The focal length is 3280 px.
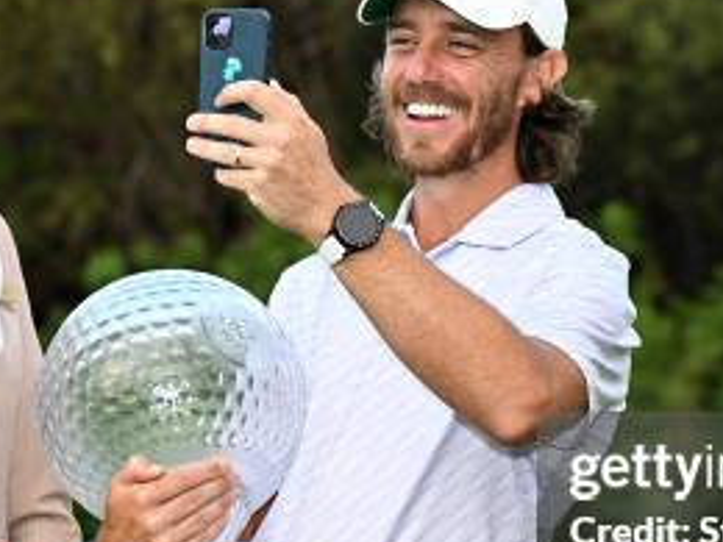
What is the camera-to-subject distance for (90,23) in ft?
72.7

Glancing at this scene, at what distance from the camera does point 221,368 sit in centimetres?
455

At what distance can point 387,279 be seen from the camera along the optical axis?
4352mm

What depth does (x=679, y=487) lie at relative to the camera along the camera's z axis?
9.10 meters

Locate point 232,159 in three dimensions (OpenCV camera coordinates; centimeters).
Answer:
(-17, -15, 434)

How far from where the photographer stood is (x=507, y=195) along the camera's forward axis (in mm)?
4996

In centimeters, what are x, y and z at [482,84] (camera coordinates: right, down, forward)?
(18, -28, 495)

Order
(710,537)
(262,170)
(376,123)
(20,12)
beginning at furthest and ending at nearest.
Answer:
(20,12), (710,537), (376,123), (262,170)

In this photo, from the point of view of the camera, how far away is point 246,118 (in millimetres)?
4351

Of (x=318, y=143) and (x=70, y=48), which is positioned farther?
(x=70, y=48)

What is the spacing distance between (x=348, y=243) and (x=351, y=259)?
24 millimetres

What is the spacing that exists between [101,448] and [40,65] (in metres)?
18.1

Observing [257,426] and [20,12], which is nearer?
[257,426]

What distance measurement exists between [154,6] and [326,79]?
146 cm

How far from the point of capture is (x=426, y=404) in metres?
4.84

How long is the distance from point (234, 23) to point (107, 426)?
1.97ft

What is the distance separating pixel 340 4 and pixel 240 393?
1853 cm

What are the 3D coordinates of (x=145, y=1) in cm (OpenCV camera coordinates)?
(-147, -184, 2236)

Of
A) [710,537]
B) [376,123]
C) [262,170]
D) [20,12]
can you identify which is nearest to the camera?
[262,170]

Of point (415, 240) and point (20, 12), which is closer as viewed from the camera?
point (415, 240)

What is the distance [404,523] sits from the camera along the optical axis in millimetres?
4797

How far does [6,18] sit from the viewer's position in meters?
22.3

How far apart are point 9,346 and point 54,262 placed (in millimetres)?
18300
